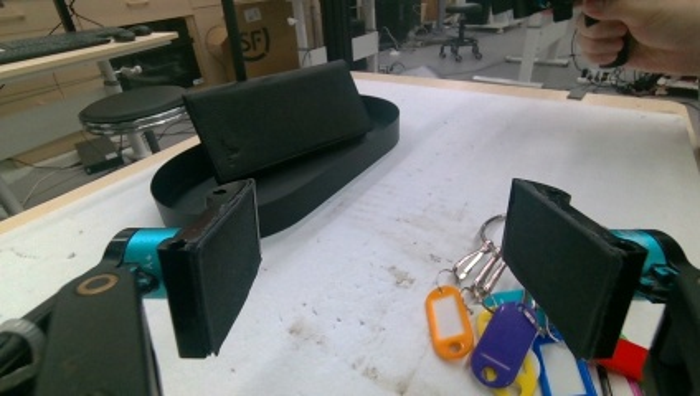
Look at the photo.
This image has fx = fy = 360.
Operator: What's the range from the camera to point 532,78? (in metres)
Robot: 2.620
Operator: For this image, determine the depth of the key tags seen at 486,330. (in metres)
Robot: 0.187
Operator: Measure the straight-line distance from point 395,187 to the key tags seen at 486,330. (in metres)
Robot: 0.172
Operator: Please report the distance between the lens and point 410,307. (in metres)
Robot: 0.219
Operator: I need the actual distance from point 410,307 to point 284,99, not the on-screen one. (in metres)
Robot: 0.257
